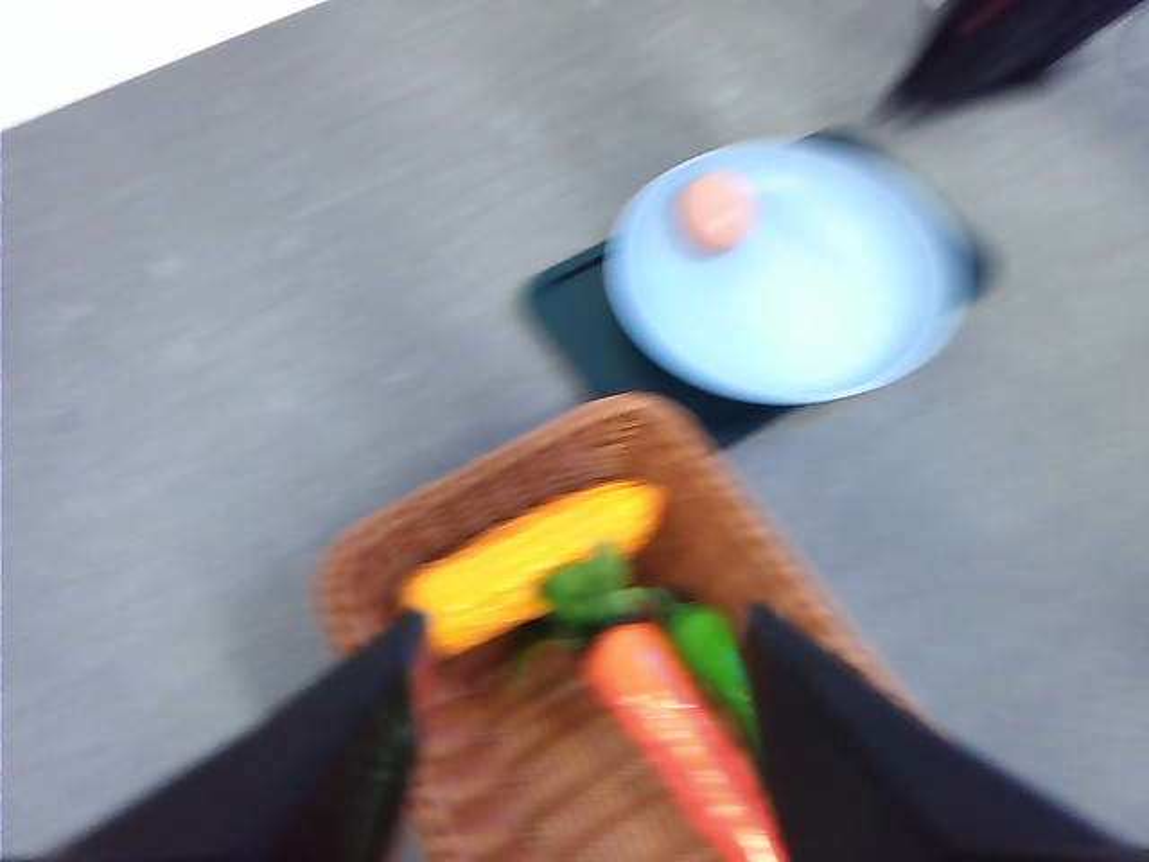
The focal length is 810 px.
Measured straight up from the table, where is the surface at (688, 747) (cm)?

4.7

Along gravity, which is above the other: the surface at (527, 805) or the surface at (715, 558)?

surface at (715, 558)

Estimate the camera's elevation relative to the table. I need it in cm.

42.7

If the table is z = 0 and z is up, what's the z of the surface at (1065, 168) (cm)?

0.0

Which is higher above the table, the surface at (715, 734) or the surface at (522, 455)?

surface at (522, 455)

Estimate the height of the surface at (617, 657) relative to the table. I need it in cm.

5.4

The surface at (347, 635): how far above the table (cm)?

6.6

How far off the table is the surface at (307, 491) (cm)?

0.0

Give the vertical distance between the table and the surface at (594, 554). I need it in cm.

5.4

